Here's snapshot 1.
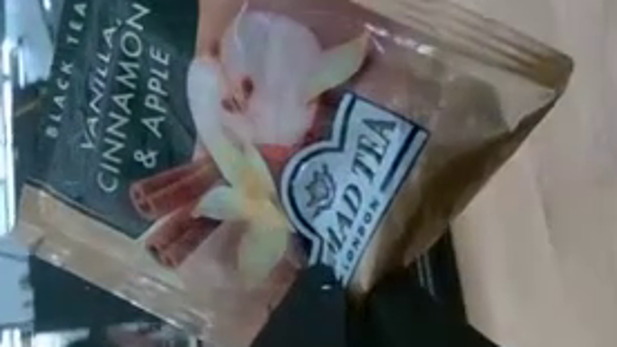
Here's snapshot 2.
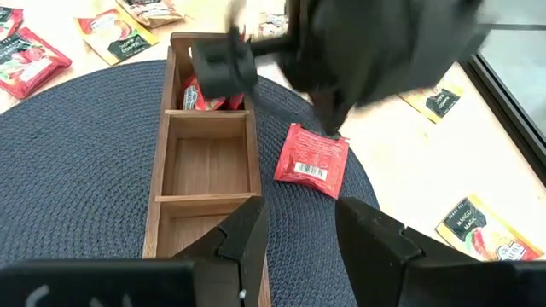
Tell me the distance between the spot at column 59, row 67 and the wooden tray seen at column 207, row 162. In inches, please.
About 7.8 inches.
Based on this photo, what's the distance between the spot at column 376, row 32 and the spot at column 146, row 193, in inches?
About 8.5 inches.
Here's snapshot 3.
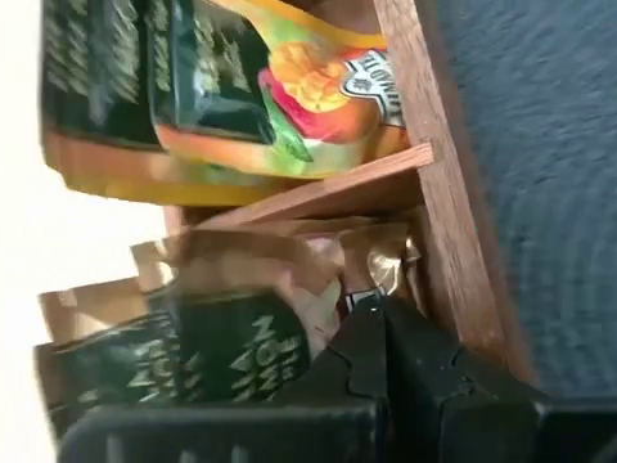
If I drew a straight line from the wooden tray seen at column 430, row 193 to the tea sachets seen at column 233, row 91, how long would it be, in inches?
About 2.0 inches.
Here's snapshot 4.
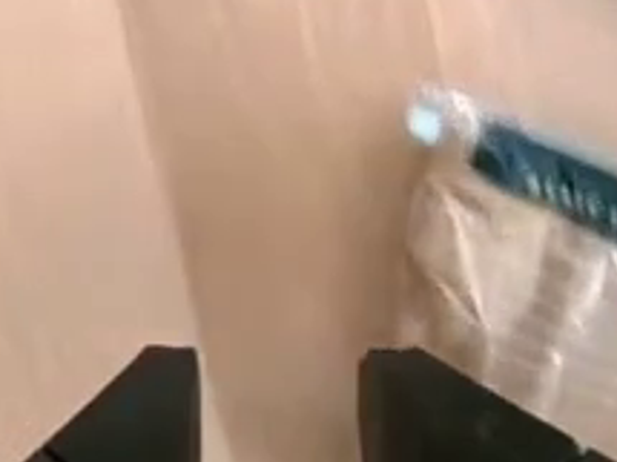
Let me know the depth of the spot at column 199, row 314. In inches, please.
About 6.1 inches.
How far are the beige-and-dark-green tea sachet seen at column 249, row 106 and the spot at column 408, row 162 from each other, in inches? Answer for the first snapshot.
About 1.0 inches.
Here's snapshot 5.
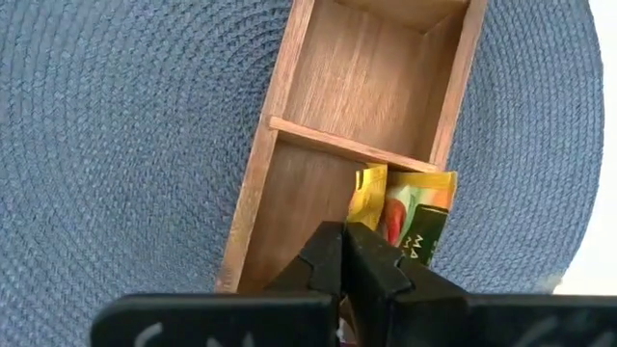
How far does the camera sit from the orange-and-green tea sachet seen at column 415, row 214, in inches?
About 4.5 inches.
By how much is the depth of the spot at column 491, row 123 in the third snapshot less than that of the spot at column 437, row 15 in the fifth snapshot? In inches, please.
1.8 inches.
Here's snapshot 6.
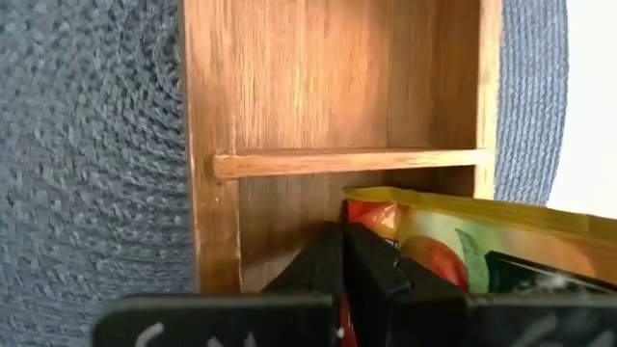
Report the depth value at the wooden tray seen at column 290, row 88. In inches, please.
About 3.9 inches.
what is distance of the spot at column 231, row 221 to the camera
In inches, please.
About 2.9 inches.
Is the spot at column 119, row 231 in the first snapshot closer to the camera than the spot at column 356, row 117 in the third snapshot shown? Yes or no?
No.
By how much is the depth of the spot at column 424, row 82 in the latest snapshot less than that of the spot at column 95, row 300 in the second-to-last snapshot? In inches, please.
1.5 inches.
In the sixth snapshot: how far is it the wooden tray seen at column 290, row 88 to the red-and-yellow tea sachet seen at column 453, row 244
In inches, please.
About 2.6 inches.
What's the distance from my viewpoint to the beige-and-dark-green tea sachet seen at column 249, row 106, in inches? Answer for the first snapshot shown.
About 4.1 inches.
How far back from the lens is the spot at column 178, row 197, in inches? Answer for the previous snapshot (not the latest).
About 6.3 inches.
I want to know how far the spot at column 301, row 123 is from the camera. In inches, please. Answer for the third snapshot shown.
About 3.9 inches.
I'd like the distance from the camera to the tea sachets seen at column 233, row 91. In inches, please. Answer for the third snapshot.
About 3.8 inches.
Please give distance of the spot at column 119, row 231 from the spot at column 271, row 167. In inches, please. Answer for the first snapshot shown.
About 1.2 inches.
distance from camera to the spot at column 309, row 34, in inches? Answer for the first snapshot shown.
About 3.9 inches.
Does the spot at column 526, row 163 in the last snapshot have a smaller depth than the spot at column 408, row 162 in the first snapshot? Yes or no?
No.
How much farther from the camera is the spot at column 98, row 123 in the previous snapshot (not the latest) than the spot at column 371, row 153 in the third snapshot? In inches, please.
2.2 inches.
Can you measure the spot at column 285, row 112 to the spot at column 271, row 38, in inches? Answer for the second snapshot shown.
About 5.4 inches.
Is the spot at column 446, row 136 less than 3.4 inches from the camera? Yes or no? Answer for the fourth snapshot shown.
No.
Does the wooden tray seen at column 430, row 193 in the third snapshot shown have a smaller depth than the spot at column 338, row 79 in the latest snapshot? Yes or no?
Yes.
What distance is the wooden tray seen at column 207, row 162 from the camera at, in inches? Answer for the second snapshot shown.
About 9.8 inches.
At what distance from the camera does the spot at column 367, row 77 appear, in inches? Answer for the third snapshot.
About 3.9 inches.
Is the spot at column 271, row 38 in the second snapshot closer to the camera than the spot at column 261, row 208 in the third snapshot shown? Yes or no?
No.
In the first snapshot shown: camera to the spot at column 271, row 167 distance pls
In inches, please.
About 4.1 inches.
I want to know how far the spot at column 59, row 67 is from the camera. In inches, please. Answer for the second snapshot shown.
About 11.3 inches.
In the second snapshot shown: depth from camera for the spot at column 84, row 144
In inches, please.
About 10.0 inches.
